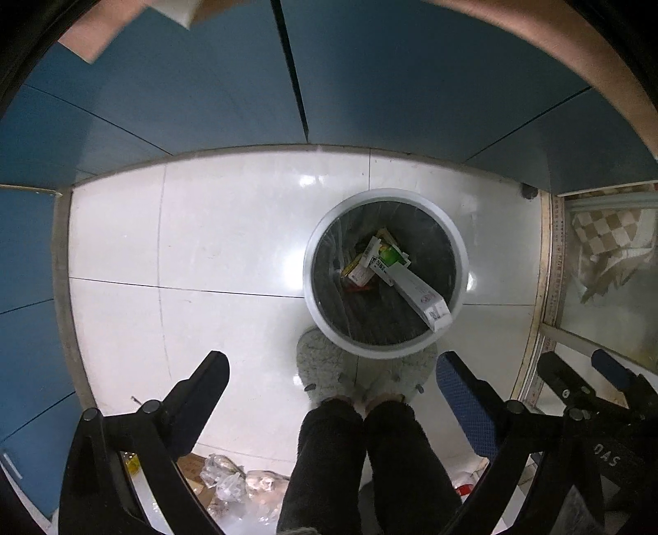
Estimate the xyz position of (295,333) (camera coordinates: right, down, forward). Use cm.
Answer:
(-8.0, 12.8, 59.7)

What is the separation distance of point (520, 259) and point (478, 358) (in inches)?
12.76

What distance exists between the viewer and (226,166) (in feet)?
1.77

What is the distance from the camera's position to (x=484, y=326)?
613 mm

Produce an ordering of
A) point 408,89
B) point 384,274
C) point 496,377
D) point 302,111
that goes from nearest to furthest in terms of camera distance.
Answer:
point 408,89, point 302,111, point 384,274, point 496,377

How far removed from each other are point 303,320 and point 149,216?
514 millimetres

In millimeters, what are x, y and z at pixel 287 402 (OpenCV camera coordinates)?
(-111, 329, 621)

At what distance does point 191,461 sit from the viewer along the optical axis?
622 millimetres

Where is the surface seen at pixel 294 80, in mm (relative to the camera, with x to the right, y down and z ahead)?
(-39, -230, 221)

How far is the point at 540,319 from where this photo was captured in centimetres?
61.2

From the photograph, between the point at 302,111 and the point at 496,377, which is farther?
the point at 496,377

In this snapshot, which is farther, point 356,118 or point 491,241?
point 491,241

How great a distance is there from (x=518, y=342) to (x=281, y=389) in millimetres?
744

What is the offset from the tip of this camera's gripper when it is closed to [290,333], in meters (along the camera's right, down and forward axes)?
(-0.091, 0.092, 0.466)

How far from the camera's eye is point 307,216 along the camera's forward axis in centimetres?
56.3

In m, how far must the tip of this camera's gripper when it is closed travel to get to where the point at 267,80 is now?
0.29

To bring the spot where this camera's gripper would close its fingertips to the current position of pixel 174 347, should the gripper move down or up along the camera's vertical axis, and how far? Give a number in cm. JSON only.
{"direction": "down", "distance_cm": 15.2}

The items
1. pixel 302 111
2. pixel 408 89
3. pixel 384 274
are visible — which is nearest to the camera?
pixel 408 89

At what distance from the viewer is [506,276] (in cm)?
60.0

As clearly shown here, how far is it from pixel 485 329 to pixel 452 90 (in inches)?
24.69

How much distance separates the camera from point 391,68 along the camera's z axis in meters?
0.18

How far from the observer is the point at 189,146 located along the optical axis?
0.41m

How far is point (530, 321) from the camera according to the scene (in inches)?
24.50

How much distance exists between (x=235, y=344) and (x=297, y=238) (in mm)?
309

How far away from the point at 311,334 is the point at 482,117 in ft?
1.77

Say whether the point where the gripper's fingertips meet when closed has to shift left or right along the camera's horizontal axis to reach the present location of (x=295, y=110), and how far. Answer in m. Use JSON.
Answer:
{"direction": "left", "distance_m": 0.048}

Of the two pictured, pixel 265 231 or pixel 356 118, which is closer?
pixel 356 118
